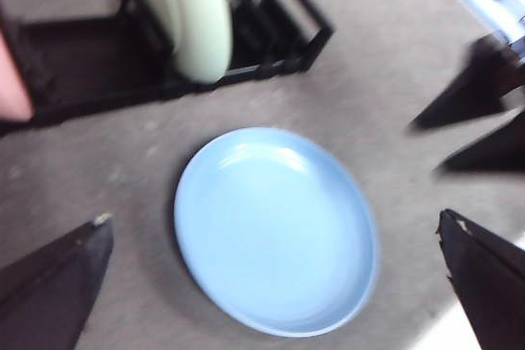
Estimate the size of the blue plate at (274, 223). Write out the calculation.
Physical span: about 19.6 cm
Edges: (211, 141), (341, 324)
Span in the image = sqrt((341 - 211)^2 + (324 - 141)^2) = 224 px
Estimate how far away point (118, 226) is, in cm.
36.2
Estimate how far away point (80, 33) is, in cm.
45.7
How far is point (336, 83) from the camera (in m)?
0.600
